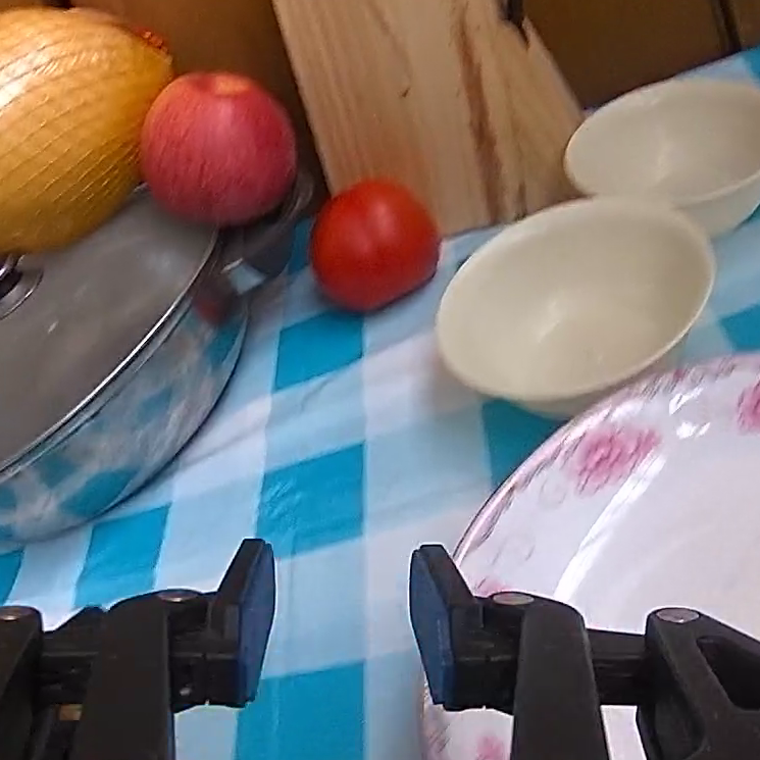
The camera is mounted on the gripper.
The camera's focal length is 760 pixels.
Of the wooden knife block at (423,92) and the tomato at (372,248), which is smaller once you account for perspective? The tomato.
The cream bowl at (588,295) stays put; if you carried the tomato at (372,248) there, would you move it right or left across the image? Right.
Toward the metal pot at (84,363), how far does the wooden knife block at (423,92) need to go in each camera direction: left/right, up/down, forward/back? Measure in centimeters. Left: 16.2 cm, down: 13.9 cm and back: 2.5 cm.
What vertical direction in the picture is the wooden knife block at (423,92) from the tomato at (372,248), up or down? Up.
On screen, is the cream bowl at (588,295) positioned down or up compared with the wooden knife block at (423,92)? Down.
